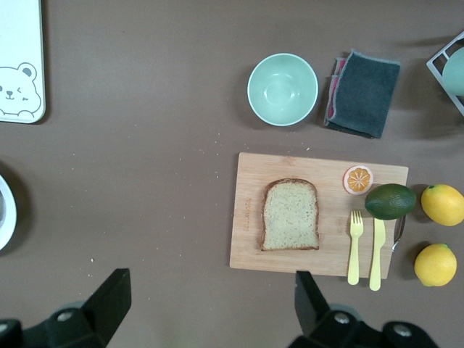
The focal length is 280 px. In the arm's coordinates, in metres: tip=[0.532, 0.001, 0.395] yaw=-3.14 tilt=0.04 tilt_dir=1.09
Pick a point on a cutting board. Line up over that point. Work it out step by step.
Cutting board: pixel (258, 170)
Where the gripper would land: (230, 175)
Error right in the image ≈ 0.056 m
Error up in the image ≈ 0.011 m
Image right, in the arm's axes = (cos(yaw), sin(yaw)) = (cos(-3.14), sin(-3.14)) = (-1.000, -0.002)
Image up, in the arm's axes = (-sin(yaw), cos(yaw)) = (0.002, -1.000)
Move = error right × image right + error up × image up = 0.056 × (-1.000, -0.002) + 0.011 × (0.002, -1.000) = (-0.056, -0.011) m
New position = tip + move = (0.532, 0.001) + (-0.056, -0.011) = (0.476, -0.010) m
Length of the move = √((-0.056)² + (-0.011)²) = 0.057 m
Already lined up (within 0.02 m)? 0.057 ≥ 0.02, so no
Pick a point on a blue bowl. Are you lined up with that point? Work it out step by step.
Blue bowl: pixel (283, 83)
Where the gripper would land: (230, 175)
Error right in the image ≈ 0.100 m
Error up in the image ≈ 0.172 m
Image right, in the arm's axes = (cos(yaw), sin(yaw)) = (cos(-3.14), sin(-3.14)) = (-1.000, -0.002)
Image up, in the arm's axes = (-sin(yaw), cos(yaw)) = (0.002, -1.000)
Move = error right × image right + error up × image up = 0.100 × (-1.000, -0.002) + 0.172 × (0.002, -1.000) = (-0.100, -0.172) m
New position = tip + move = (0.532, 0.001) + (-0.100, -0.172) = (0.432, -0.171) m
Length of the move = √((-0.100)² + (-0.172)²) = 0.199 m
Lined up (within 0.02 m)? 0.199 ≥ 0.02, so no
